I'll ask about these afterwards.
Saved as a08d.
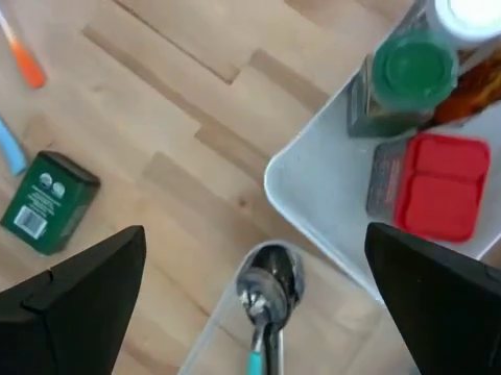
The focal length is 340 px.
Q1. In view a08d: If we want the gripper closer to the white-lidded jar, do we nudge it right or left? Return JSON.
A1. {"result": "right"}

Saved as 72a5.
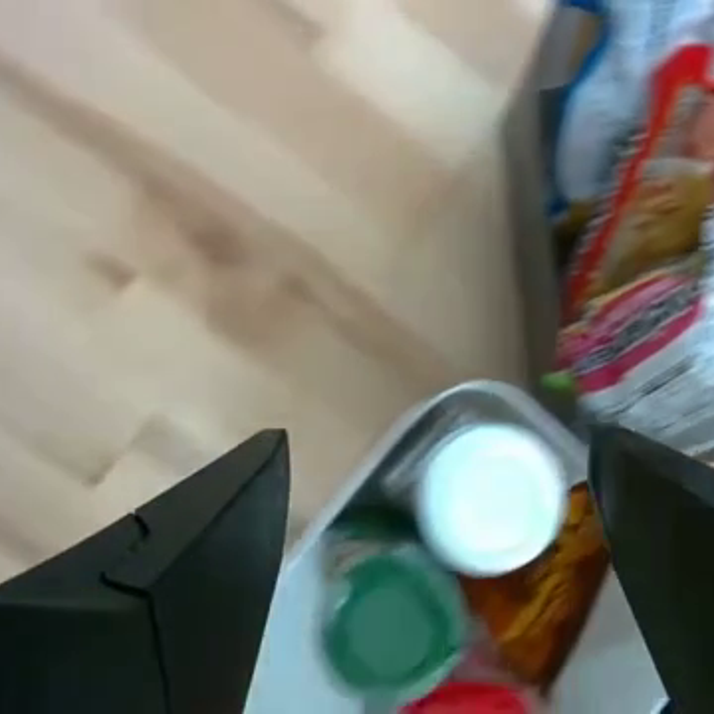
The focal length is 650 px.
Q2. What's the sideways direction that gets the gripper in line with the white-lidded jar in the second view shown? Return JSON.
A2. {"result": "right"}

